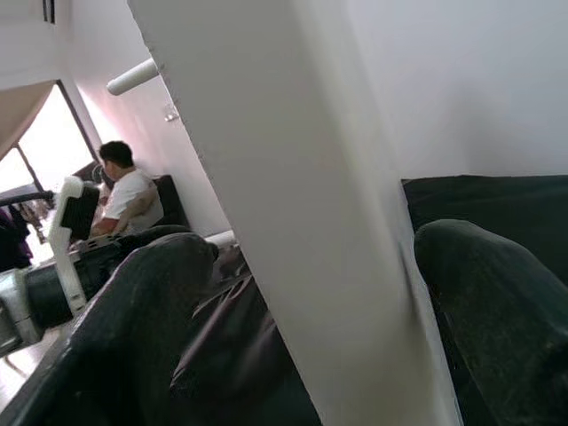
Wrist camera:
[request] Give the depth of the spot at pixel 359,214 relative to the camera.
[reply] 8.3cm
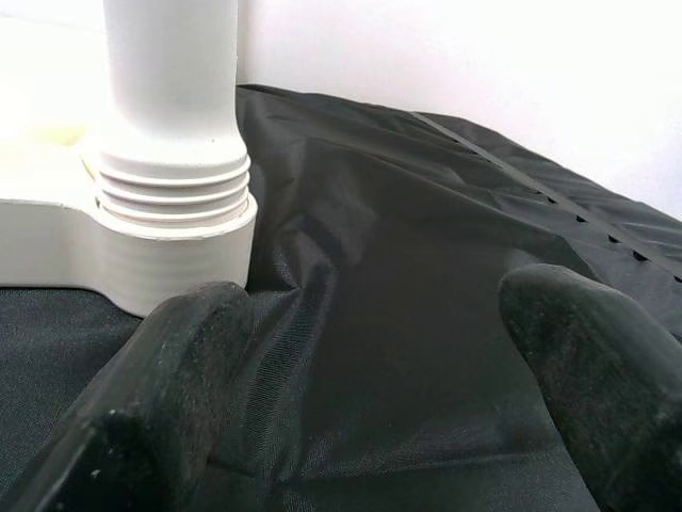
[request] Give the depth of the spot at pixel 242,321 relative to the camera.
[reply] 9.4cm
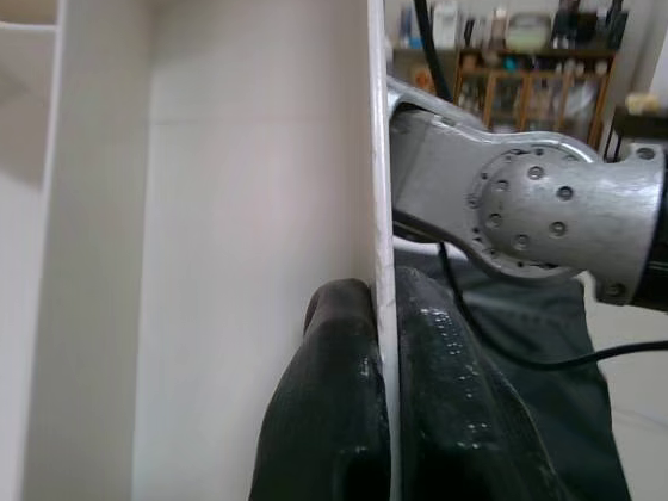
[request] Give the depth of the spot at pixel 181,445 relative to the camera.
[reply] 13.0cm
